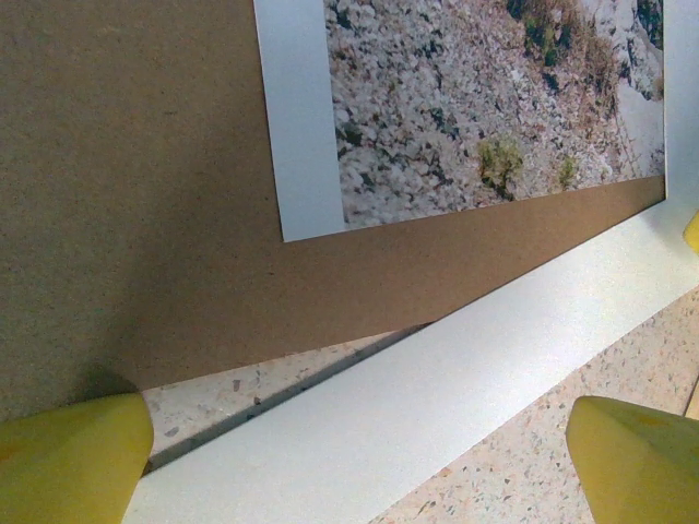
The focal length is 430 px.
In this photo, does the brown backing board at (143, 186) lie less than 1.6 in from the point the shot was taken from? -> No.
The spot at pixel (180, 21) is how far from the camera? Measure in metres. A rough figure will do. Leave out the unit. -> 0.08
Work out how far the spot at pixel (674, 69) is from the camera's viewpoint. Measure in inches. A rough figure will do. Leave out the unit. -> 7
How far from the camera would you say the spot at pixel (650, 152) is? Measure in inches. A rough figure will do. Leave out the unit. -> 7
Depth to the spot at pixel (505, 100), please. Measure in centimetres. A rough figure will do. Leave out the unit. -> 13
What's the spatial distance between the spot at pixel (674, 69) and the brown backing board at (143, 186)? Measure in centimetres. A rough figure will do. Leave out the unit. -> 20
